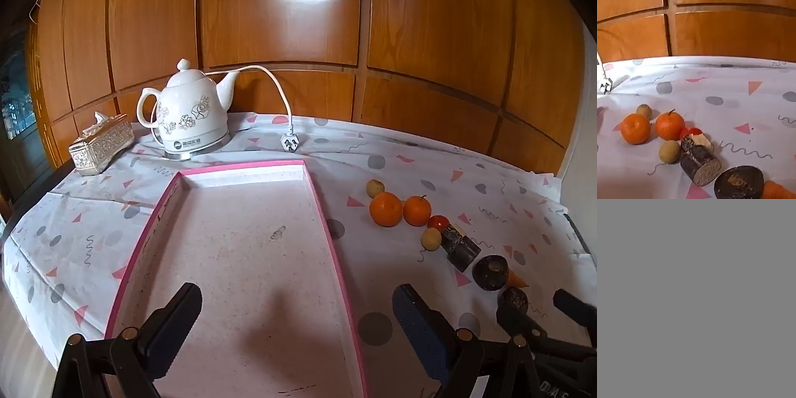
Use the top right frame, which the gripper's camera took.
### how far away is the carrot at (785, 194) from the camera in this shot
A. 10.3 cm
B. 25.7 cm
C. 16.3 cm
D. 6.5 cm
C

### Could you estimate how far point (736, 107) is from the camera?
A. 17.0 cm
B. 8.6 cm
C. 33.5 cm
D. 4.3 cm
C

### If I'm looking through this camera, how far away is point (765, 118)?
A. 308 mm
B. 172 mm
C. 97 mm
A

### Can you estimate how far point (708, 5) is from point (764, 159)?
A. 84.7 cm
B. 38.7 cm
B

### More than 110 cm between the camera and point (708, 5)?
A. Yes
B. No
B

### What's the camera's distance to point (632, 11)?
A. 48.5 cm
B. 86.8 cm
A

